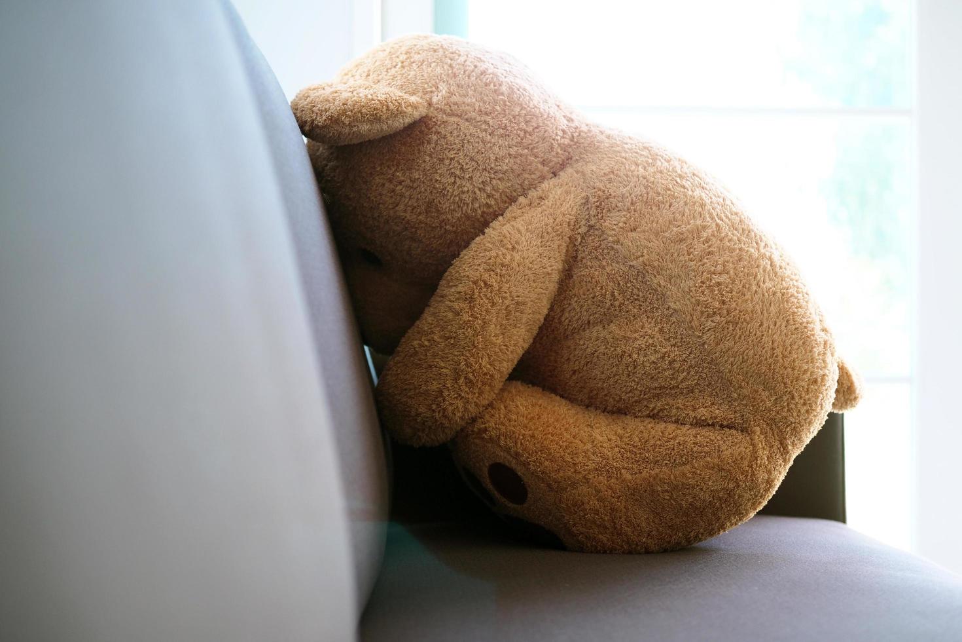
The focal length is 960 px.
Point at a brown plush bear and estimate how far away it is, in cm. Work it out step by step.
Location: (566, 301)
Opposite edges: (315, 86), (769, 494)
Apparent size = sqrt((769 - 315)^2 + (494 - 86)^2) = 610 px
Actual size ≈ 48.0 cm
Distance = focal length * actual size / apparent size = 960 * 48.0 / 610 = 75.5 cm
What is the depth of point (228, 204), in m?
0.550
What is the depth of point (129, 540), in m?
0.530
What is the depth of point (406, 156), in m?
0.769
